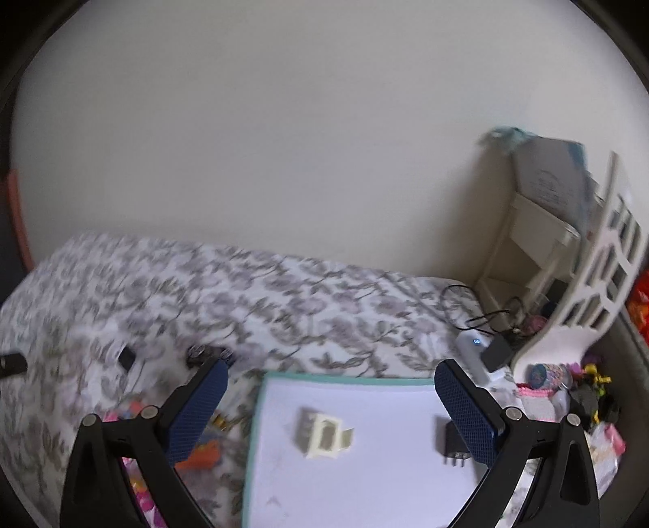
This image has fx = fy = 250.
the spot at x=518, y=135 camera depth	13.6in
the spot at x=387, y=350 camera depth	15.2in
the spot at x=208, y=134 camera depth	17.2in
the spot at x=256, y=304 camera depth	16.8in
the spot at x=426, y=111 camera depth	16.0in
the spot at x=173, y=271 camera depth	18.0in
